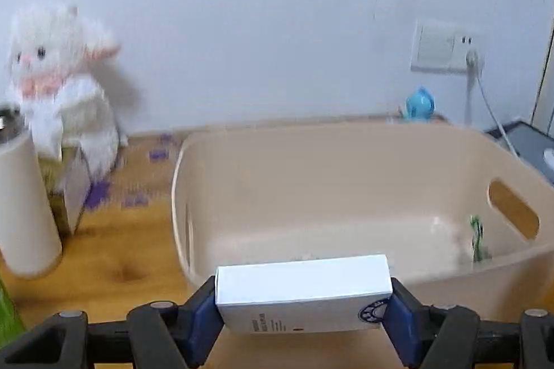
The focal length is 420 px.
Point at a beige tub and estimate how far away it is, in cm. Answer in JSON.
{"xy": [282, 179], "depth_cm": 40.4}
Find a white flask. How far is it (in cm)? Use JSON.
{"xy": [15, 196], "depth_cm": 30.2}
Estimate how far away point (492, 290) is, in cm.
25.0
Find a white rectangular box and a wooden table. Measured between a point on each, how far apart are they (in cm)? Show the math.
White rectangular box: at (303, 292), depth ≈ 13.1 cm
Wooden table: at (108, 263), depth ≈ 37.6 cm
Gap across the image ≈ 19.8 cm
Depth gap = 37.6 − 13.1 = 24.5 cm
Total distance = √(gap across the image² + depth gap²) = √(19.8² + 24.5²) = 31.5 cm
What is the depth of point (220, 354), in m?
0.240
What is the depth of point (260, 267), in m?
0.138
